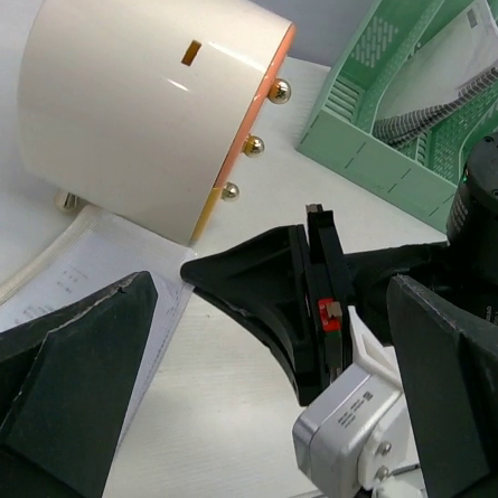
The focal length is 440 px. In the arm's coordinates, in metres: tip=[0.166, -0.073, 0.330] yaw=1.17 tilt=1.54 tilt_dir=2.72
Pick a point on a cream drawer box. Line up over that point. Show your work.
Cream drawer box: pixel (148, 106)
Where the gripper would land: (124, 454)
Gap right in the picture ≈ -0.058 m (measured parallel to the ground, though from here the point appears right of the landing spot)
Gap up in the picture ≈ 0.193 m
Picture right, in the arm's axes = (cos(yaw), sin(yaw)) = (cos(1.17), sin(1.17)) = (0.390, 0.921)
Picture up, in the arm's axes = (-sin(yaw), cos(yaw)) = (-0.921, 0.390)
Move = gap right × picture right + gap up × picture up = -0.058 × (0.390, 0.921) + 0.193 × (-0.921, 0.390) = (-0.200, 0.022) m
New position = tip + move = (0.166, -0.073) + (-0.200, 0.022) = (-0.034, -0.051) m
Distance to move = √((-0.200)² + 0.022²) = 0.201 m
Lined up before the move (within 0.02 m)? 0.201 ≥ 0.02, so no
